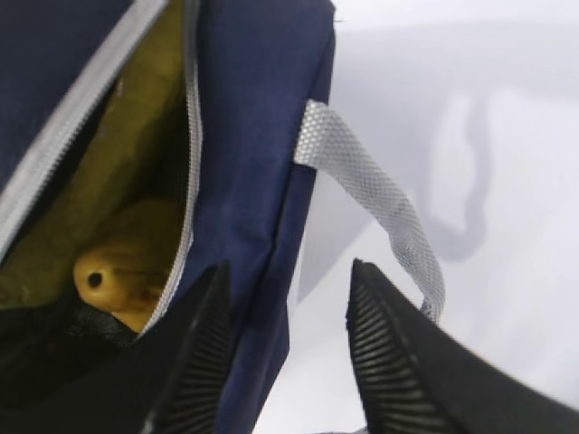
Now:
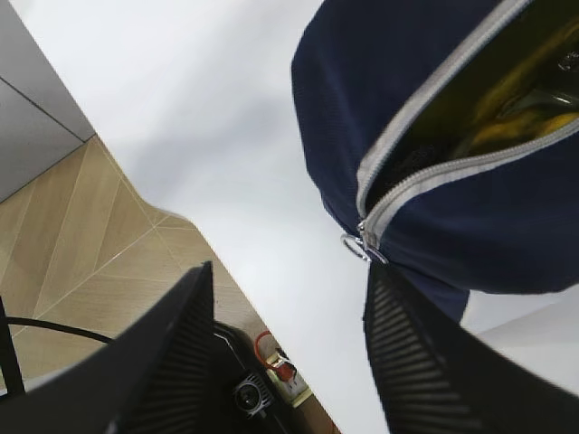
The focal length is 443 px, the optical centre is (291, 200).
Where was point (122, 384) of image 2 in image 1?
on the gripper
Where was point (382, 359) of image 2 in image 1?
on the gripper
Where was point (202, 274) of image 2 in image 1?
on the gripper
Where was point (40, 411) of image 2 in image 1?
on the gripper
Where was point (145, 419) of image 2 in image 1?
on the gripper
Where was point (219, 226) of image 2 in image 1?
out of view
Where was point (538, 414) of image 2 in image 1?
on the gripper
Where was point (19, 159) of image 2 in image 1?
out of view
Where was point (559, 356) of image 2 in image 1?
out of view
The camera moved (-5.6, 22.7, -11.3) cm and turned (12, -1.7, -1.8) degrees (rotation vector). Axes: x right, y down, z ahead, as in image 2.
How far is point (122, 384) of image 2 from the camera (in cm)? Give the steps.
Same point in image 1: it moves with the camera, so can't triangulate
Depth by eye ≈ 6.8 cm
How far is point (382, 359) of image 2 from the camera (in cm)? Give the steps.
Same point in image 1: it moves with the camera, so can't triangulate
Depth by eye ≈ 10.4 cm
